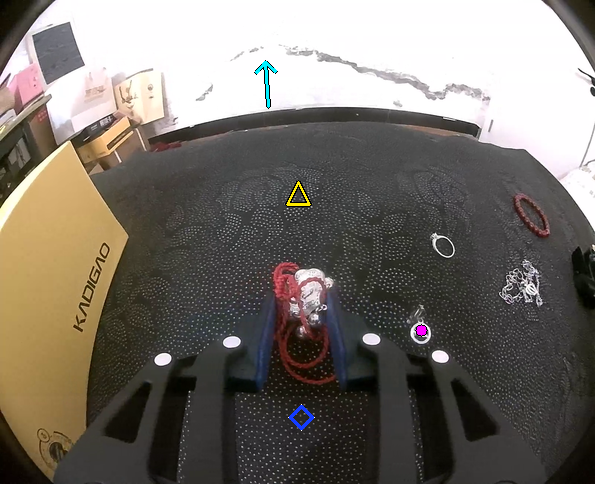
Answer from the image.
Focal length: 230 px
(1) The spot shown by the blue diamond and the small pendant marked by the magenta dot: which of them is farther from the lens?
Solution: The small pendant marked by the magenta dot.
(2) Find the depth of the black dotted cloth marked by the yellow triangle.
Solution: 19.2 cm.
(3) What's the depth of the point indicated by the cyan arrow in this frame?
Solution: 100.5 cm.
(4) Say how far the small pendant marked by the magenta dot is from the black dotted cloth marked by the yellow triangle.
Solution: 14.1 cm.
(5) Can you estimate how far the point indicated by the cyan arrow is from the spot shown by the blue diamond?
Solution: 145.1 cm.
